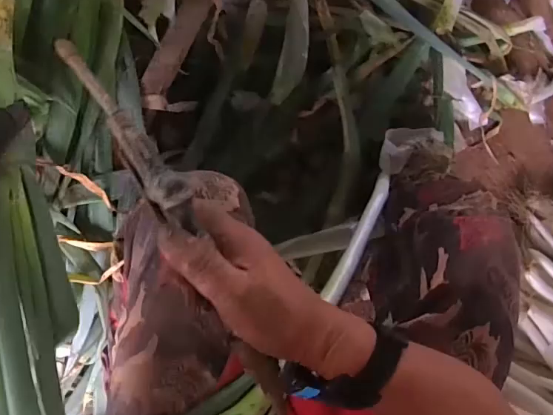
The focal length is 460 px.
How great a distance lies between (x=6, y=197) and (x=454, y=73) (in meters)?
0.717

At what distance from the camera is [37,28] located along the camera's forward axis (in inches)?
16.11

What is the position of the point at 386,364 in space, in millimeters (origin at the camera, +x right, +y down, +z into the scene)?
(76, 93, 275)

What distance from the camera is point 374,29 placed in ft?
2.198

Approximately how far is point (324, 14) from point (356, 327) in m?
0.550

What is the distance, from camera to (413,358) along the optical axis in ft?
0.906

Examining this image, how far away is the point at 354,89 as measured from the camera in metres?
0.692

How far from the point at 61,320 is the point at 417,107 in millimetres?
641

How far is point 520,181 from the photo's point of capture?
0.780 meters

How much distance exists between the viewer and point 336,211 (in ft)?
2.181

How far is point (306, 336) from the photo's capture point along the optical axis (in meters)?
0.267

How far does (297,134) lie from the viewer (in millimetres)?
711

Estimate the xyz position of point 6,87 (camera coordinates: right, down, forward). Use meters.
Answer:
(-0.215, -0.107, 0.322)

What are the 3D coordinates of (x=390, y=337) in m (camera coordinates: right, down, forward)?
(0.077, 0.078, 0.280)

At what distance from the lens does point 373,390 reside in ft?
0.905
